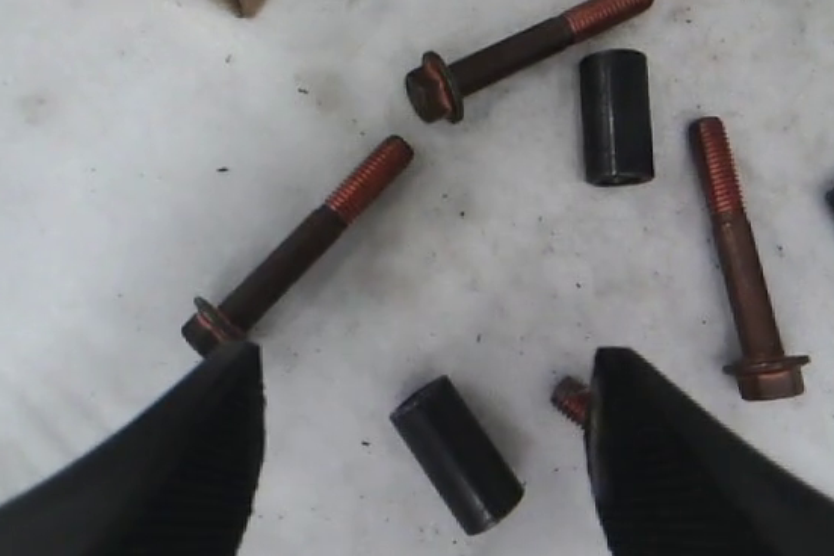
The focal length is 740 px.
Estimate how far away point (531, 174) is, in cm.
20.3
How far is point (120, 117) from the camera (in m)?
0.20
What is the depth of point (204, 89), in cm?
20.4
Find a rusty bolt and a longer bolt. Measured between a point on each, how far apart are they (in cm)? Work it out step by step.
Rusty bolt: pixel (571, 395), depth ≈ 18.7 cm
Longer bolt: pixel (228, 322), depth ≈ 18.1 cm
Gap across the image ≈ 8.7 cm
Depth gap = 18.7 − 18.1 = 0.6 cm
Total distance = √(gap across the image² + depth gap²) = √(8.7² + 0.6²) = 8.7 cm
